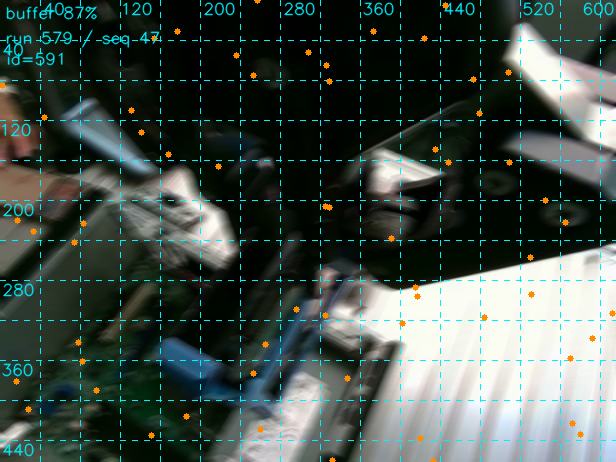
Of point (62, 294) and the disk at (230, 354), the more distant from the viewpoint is point (62, 294).
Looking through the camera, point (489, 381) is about 483mm away.
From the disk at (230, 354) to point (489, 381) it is 466mm.
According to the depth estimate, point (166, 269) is 530mm from the camera.
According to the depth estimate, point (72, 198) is 597mm from the camera.
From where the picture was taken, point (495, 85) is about 63mm away.
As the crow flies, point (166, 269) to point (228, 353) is 442mm.
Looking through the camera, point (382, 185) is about 626mm away.
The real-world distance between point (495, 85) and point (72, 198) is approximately 670mm.
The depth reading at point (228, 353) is 124mm.
